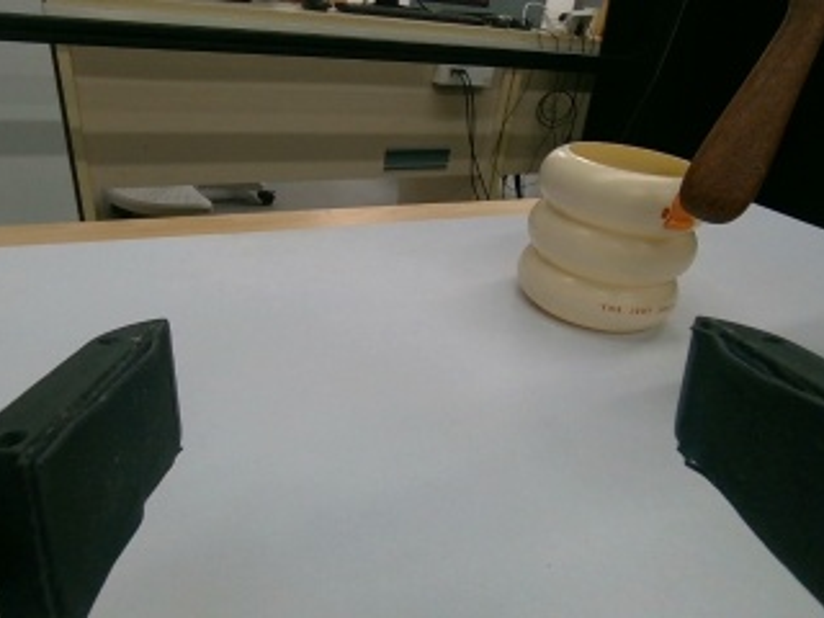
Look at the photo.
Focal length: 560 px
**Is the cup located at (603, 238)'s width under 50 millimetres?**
No.

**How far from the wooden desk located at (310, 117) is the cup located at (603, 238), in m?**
My estimate is 1.257 metres.

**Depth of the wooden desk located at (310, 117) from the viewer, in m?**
About 1.456 metres from the camera.

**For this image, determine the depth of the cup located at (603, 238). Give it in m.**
It's roughly 0.322 metres from the lens.

